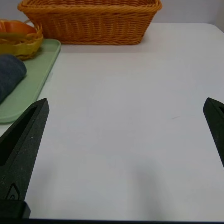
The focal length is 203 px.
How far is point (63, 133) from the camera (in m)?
0.251
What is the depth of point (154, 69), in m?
0.375
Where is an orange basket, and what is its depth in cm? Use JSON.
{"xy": [94, 22], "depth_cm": 41.1}
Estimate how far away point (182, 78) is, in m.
0.347
